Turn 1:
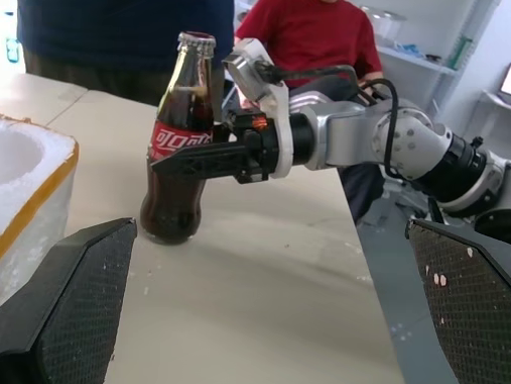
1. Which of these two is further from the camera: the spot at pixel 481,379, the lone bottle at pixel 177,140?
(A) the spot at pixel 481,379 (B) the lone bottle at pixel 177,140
(B)
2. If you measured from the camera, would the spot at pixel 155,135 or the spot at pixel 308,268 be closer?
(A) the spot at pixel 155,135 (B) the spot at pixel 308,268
(A)
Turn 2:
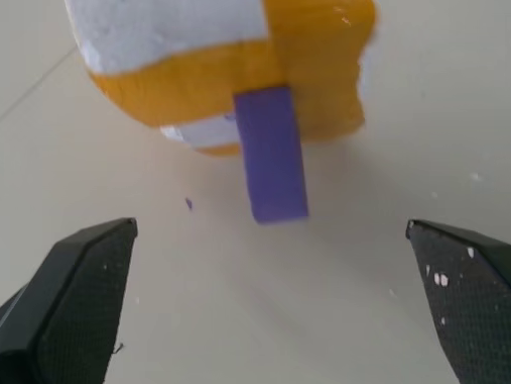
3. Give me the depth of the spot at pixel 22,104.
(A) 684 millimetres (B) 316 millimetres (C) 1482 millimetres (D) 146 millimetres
(B)
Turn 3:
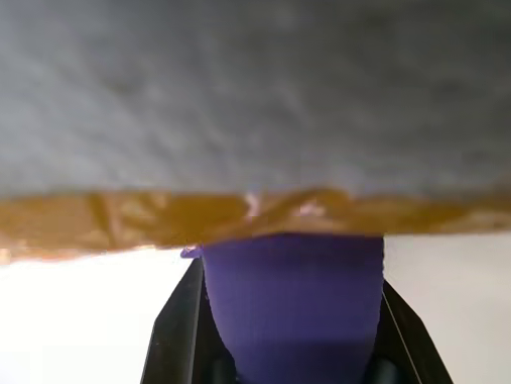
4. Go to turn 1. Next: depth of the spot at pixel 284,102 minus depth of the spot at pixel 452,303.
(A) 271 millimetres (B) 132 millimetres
(A)
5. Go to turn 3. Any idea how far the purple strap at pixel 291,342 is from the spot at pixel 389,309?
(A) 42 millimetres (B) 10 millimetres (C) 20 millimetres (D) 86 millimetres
(C)
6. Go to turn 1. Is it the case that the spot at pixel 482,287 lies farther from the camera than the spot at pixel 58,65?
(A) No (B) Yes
(A)
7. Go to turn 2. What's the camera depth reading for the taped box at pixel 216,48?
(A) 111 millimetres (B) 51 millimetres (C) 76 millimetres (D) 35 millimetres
(A)
